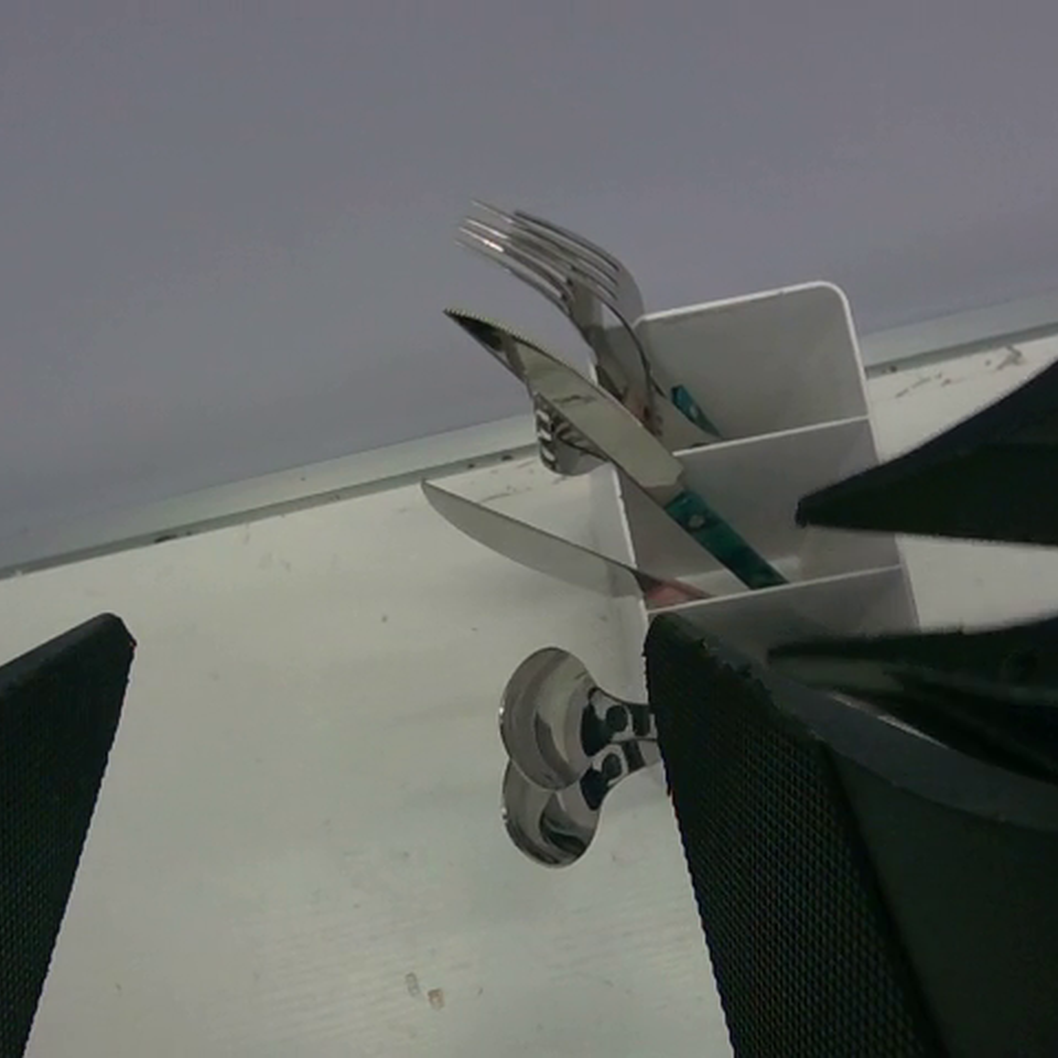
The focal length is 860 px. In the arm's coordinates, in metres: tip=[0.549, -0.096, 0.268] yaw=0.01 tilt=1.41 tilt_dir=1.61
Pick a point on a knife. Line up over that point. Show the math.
Knife: at (521, 541)
Where the gripper would land: (503, 912)
Error right in the picture ≈ 0.024 m
Error up in the picture ≈ 0.081 m
Picture right, in the arm's axes = (cos(yaw), sin(yaw)) = (cos(0.01), sin(0.01)) = (1.000, 0.010)
Picture up, in the arm's axes = (-sin(yaw), cos(yaw)) = (-0.010, 1.000)
Move = error right × picture right + error up × picture up = 0.024 × (1.000, 0.010) + 0.081 × (-0.010, 1.000) = (0.023, 0.081) m
Target = tip + move = (0.549, -0.096) + (0.023, 0.081) = (0.572, -0.015) m
Distance to move = √(0.023² + 0.081²) = 0.084 m
Lined up before moving (within 0.02 m)? 0.084 ≥ 0.02, so no
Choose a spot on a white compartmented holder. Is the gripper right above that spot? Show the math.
White compartmented holder: at (770, 362)
Where the gripper would land: (503, 912)
Error right in the picture ≈ 0.126 m
Error up in the picture ≈ 0.179 m
Picture right, in the arm's axes = (cos(yaw), sin(yaw)) = (cos(0.01), sin(0.01)) = (1.000, 0.010)
Picture up, in the arm's axes = (-sin(yaw), cos(yaw)) = (-0.010, 1.000)
Move = error right × picture right + error up × picture up = 0.126 × (1.000, 0.010) + 0.179 × (-0.010, 1.000) = (0.124, 0.180) m
Target = tip + move = (0.549, -0.096) + (0.124, 0.180) = (0.673, 0.084) m
Distance to move = √(0.124² + 0.180²) = 0.219 m
Lined up (within 0.02 m)? 0.219 ≥ 0.02, so no
